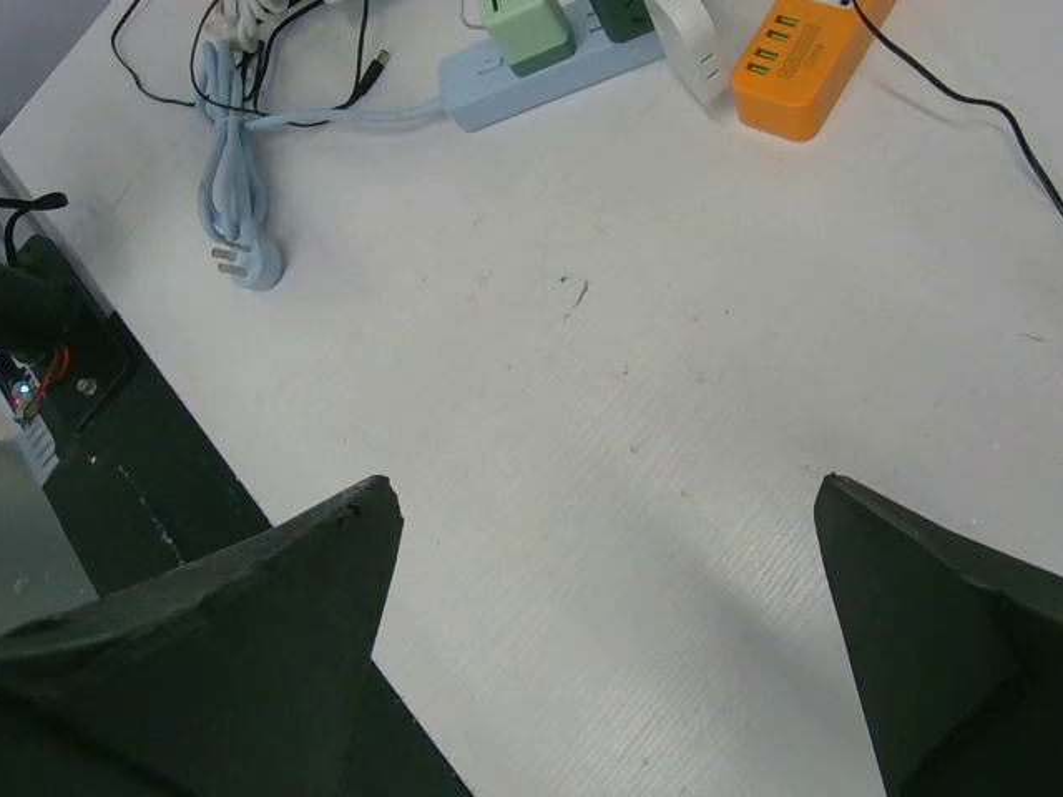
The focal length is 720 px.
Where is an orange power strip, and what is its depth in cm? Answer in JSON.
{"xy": [808, 48], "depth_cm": 36.1}
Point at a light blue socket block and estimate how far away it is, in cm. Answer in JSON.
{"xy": [484, 92], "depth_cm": 43.7}
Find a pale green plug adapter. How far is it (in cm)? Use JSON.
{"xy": [529, 53], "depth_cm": 41.4}
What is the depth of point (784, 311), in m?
0.363
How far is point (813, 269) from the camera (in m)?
0.363
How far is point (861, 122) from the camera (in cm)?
37.5
